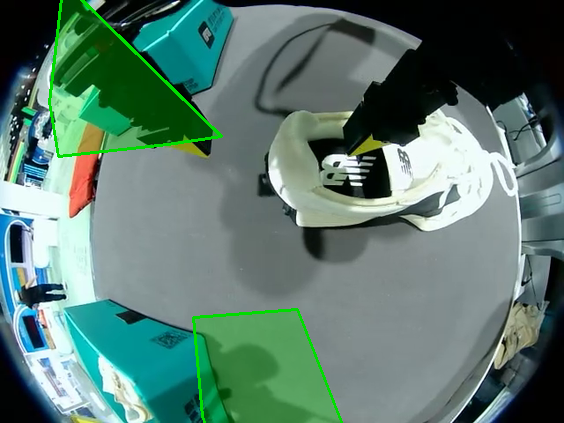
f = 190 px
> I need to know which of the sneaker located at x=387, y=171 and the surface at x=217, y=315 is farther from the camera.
The surface at x=217, y=315 is farther.
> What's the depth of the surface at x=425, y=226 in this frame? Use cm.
It's roughly 16.9 centimetres from the lens.
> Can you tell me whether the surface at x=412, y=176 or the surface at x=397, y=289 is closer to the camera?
That's the surface at x=412, y=176.
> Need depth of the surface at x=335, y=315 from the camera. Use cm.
Its depth is about 19.0 centimetres.
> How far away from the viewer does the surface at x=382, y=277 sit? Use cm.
18.4 centimetres or so.
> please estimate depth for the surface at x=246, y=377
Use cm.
Depth: 20.1 centimetres.
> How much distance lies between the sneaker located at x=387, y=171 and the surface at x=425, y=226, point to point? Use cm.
~11.2 centimetres
